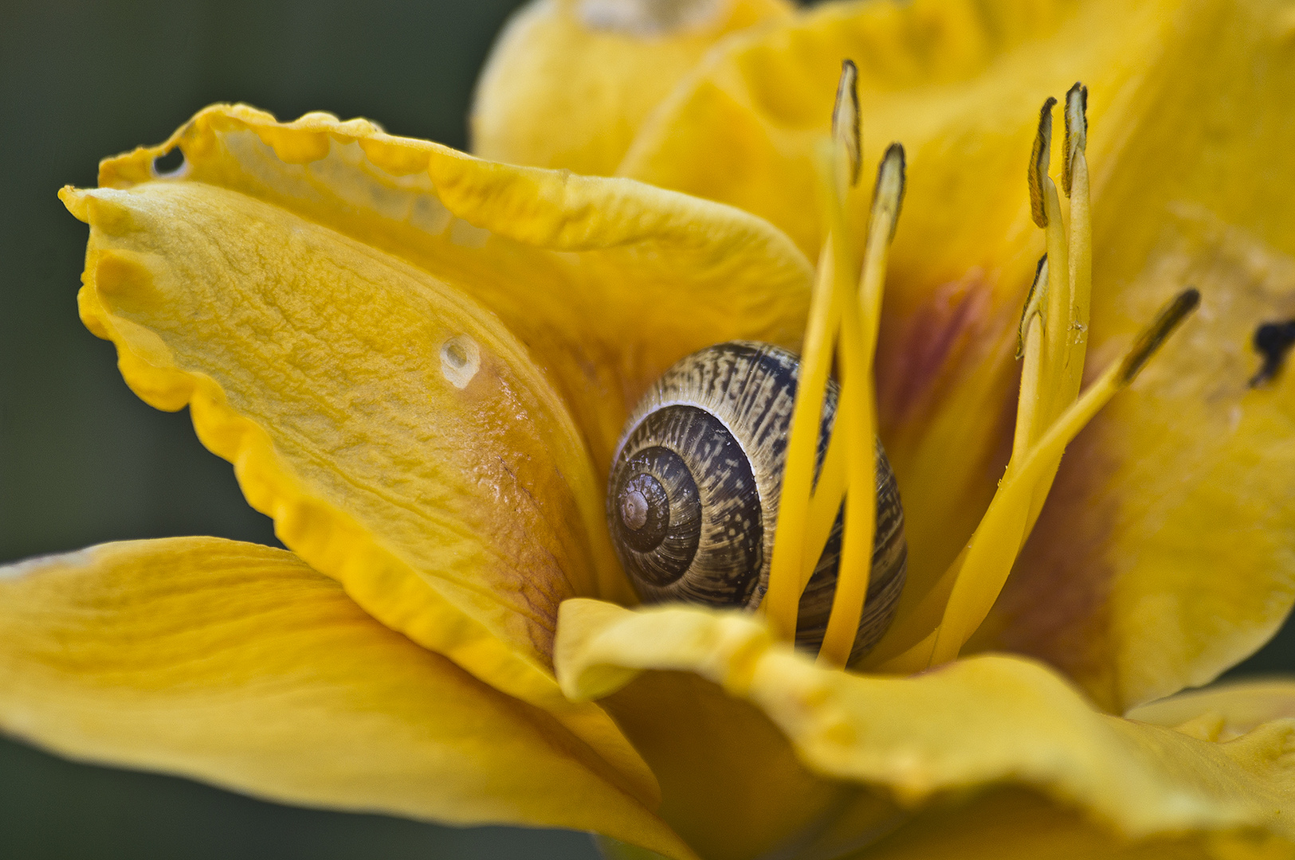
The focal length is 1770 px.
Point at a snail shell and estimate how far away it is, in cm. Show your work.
Position in the image: (735, 491)
Edges: (644, 396), (872, 644)
Size in the image = √((872 − 644)² + (644 − 396)²) = 337 px
Actual size ≈ 2.8 cm
Distance from the camera = focal length × actual size ÷ size in the image = 1770 × 2.8 ÷ 337 = 14.7 cm
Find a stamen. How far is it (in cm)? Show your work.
Position in the image: (814, 374)
Edges: (782, 638), (853, 64)
Size in the image = √((853 − 782)² + (638 − 64)²) = 578 px
Actual size ≈ 4.7 cm
Distance from the camera = focal length × actual size ÷ size in the image = 1770 × 4.7 ÷ 578 = 14.4 cm
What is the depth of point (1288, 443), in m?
0.170
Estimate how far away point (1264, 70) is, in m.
0.178
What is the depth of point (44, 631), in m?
0.142
